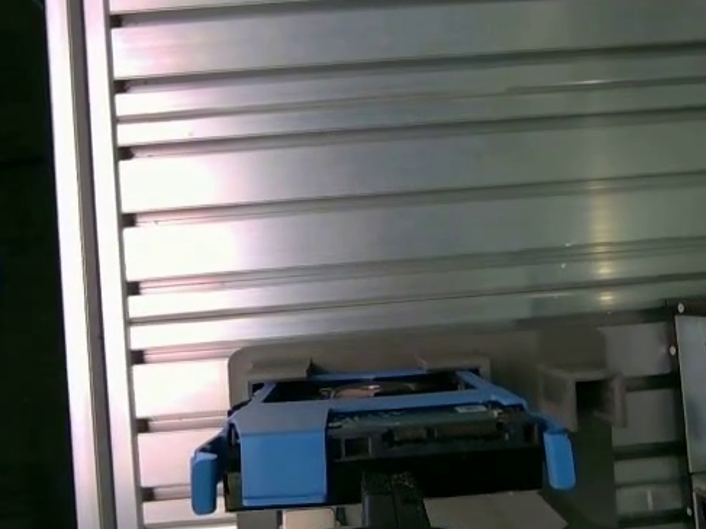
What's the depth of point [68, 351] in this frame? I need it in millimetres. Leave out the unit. 327
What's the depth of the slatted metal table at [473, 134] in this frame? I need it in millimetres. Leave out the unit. 337
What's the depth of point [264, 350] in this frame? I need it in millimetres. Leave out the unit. 326
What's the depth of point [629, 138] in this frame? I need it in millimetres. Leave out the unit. 339
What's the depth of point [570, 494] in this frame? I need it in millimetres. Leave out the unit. 325
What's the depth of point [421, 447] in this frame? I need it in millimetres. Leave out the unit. 178
